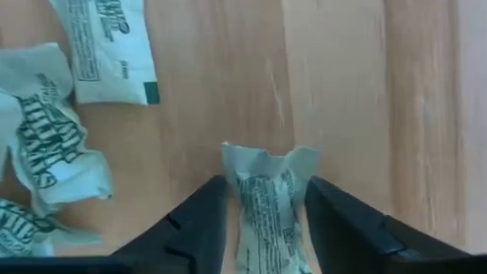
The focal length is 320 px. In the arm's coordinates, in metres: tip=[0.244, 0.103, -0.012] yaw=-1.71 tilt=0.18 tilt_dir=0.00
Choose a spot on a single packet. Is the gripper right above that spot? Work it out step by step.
Single packet: pixel (268, 220)
Spot straight below the gripper: (273, 193)
Gap right in the picture: about -0.001 m
Gap up in the picture: about -0.008 m
Picture right, in the arm's axes = (cos(yaw), sin(yaw)) = (cos(-1.71), sin(-1.71)) = (-0.139, -0.990)
Picture up, in the arm's axes = (-sin(yaw), cos(yaw)) = (0.990, -0.139)
Move = gap right * picture right + gap up * picture up = -0.001 * (-0.139, -0.990) + (-0.008) * (0.990, -0.139) = (-0.008, 0.002) m
New position = tip + move = (0.244, 0.103) + (-0.008, 0.002) = (0.236, 0.105) m
Distance to move = sqrt((-0.008)^2 + 0.002^2) = 0.008 m
Lined up (within 0.02 m)? 0.008 < 0.02, so yes
